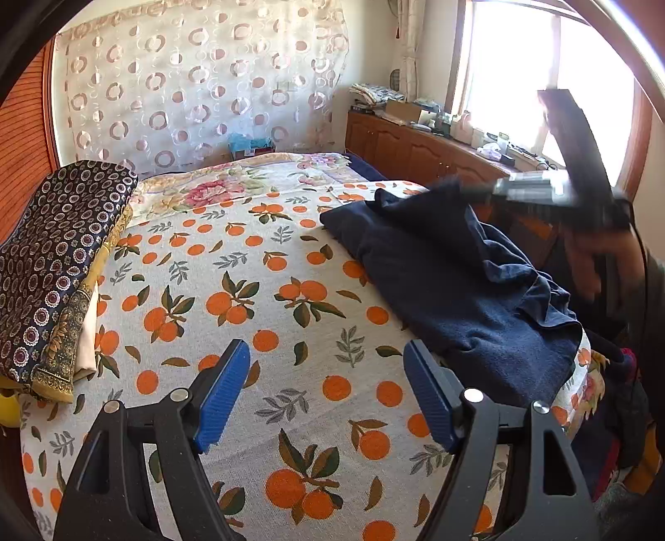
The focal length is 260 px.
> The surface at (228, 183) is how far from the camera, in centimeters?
Its depth is about 101.0 cm.
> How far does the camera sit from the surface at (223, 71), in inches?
It's about 50.8 in away.
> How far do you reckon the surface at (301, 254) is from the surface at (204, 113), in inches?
Somewhere around 74.1 in.
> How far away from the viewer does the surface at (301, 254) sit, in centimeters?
Maybe 28.4 cm.
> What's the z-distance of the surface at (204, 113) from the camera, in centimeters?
Roughly 144.9 cm.
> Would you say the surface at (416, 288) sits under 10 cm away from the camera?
No
